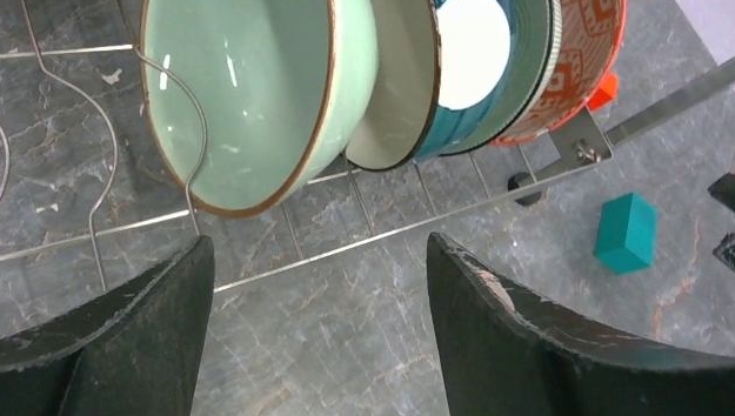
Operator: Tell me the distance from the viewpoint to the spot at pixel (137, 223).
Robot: About 0.233m from the camera.
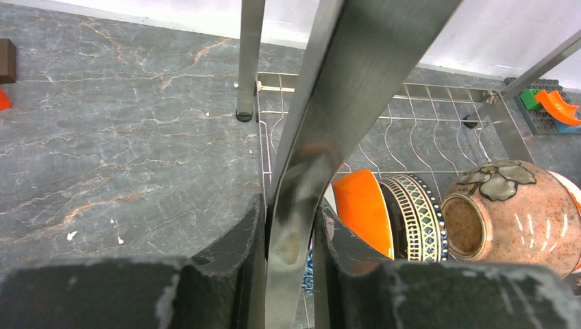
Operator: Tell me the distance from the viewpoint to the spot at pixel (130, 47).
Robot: About 0.421m from the camera.
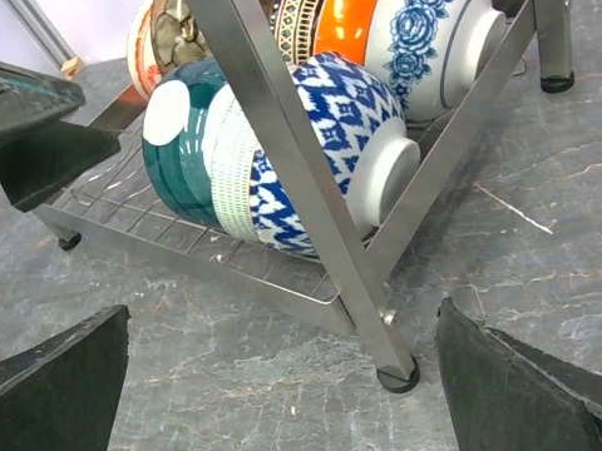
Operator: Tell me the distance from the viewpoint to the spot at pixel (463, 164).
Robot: About 0.397m from the camera.
